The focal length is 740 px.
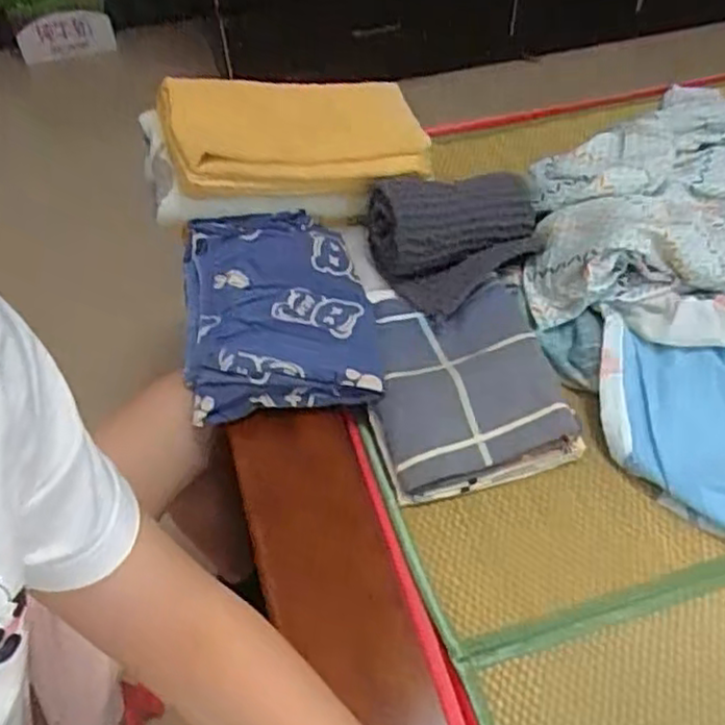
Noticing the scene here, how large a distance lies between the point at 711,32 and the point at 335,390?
79.32 inches

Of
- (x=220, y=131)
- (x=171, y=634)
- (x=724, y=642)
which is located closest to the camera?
(x=171, y=634)

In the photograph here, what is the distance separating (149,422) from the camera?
76.5 cm

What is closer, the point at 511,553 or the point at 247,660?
the point at 247,660

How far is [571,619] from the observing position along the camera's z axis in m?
0.670

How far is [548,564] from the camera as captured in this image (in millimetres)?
711

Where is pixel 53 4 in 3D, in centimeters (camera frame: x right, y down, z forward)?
(-77.8, -90.1, 185.3)

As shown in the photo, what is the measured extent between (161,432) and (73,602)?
0.397 m

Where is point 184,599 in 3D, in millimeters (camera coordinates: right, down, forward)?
(-93, 125, 387)

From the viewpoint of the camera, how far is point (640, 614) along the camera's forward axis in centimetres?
67.5

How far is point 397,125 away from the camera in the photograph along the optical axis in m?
0.921

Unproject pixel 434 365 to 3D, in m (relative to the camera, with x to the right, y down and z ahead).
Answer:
(0.077, 0.003, 0.783)

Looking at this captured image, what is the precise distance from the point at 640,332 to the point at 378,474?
0.341m

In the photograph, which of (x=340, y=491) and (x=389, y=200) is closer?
(x=340, y=491)

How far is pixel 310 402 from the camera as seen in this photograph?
756mm

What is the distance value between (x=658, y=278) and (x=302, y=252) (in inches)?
15.88

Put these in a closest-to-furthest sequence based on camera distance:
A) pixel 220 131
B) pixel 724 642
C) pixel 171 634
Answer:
pixel 171 634, pixel 724 642, pixel 220 131

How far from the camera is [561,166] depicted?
36.83 inches

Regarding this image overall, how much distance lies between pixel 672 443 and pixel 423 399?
0.856 feet

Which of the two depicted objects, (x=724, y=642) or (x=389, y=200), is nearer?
(x=724, y=642)

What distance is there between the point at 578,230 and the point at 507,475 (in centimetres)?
29.1

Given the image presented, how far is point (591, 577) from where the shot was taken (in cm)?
70.2

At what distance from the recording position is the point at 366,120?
905mm
